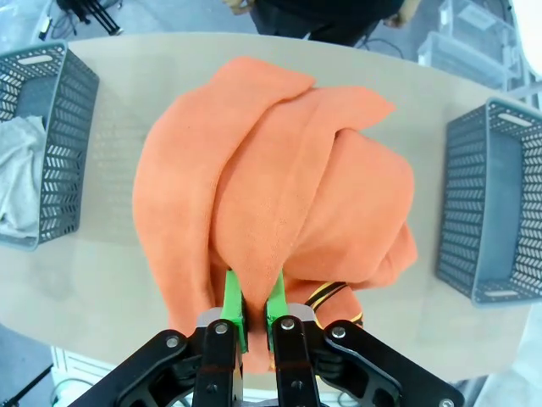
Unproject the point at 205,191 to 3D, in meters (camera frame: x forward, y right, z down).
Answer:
(0.127, -0.027, -0.008)

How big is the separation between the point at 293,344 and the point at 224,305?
37mm

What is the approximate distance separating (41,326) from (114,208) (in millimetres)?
316

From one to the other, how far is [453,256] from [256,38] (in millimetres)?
468

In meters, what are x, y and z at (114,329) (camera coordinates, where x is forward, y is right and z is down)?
(0.469, -0.275, 0.209)

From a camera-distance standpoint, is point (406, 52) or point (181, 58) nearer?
point (181, 58)

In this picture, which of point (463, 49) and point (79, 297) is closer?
point (79, 297)

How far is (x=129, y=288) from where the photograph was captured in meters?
0.465

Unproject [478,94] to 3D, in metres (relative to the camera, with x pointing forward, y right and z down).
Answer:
(0.459, 0.395, -0.220)

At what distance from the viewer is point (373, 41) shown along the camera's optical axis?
132.7cm

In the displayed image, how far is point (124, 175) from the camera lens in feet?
1.492

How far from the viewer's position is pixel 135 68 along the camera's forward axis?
1.458 ft

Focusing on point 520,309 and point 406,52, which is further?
point 406,52

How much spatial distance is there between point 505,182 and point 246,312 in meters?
0.580

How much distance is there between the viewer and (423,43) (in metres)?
1.331

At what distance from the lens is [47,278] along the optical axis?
461mm

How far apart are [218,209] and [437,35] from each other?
1.575 meters

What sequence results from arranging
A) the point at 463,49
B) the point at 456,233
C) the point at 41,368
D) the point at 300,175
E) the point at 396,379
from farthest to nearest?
the point at 41,368, the point at 463,49, the point at 456,233, the point at 300,175, the point at 396,379

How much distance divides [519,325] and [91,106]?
3.152 feet

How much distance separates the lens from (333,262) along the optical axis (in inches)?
5.74

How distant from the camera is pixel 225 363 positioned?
0.279ft

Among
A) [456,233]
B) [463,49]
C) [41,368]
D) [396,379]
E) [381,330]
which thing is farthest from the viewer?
[41,368]

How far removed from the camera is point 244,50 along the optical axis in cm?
44.8
